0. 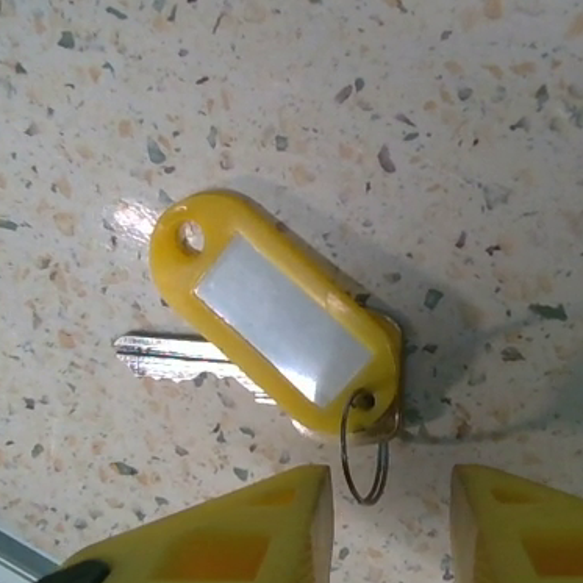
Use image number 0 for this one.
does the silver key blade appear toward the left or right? left
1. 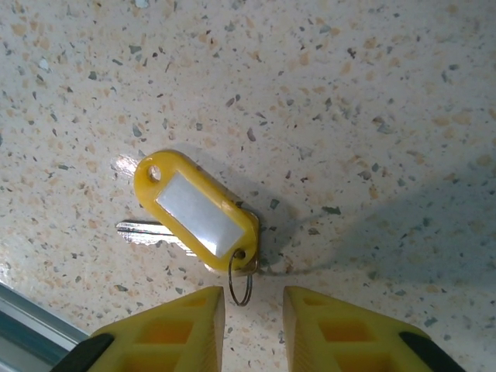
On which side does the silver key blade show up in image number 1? left
